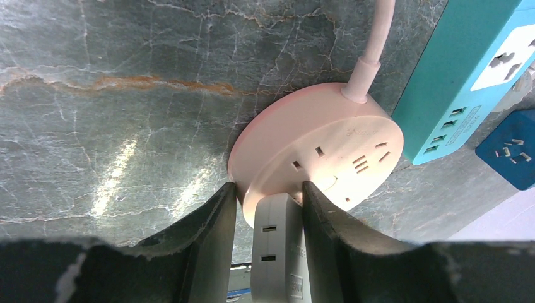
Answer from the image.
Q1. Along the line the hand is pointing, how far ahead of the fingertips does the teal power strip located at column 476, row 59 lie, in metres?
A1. 0.035

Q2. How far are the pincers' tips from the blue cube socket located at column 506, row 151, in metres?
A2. 0.273

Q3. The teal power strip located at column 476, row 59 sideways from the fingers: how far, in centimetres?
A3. right 10.0

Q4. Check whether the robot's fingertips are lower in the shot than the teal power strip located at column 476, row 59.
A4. yes

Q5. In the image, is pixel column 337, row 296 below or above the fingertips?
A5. below

